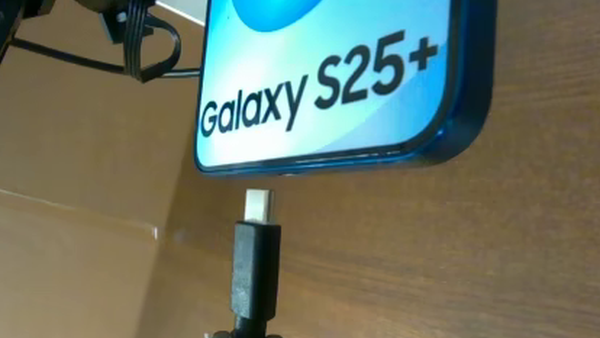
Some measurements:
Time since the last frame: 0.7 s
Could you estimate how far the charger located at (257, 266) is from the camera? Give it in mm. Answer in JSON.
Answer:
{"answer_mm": 87}
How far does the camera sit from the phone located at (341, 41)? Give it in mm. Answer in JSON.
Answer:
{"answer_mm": 78}
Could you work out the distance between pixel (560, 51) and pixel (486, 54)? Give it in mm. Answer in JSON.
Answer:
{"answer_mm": 339}
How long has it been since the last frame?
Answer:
It has been 0.7 s since the last frame.
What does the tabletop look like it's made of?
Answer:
It seems to be made of wood, or something with a wood-grain finish.
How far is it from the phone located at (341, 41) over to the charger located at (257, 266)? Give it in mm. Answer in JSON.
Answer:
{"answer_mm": 42}
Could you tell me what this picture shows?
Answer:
A black cable with a metal-tipped connector points toward the bottom edge of a phone displaying "Galaxy S25+", with another black cable in the upper left.
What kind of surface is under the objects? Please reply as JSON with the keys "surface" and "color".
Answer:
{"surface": "wood-grain tabletop", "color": "brown"}
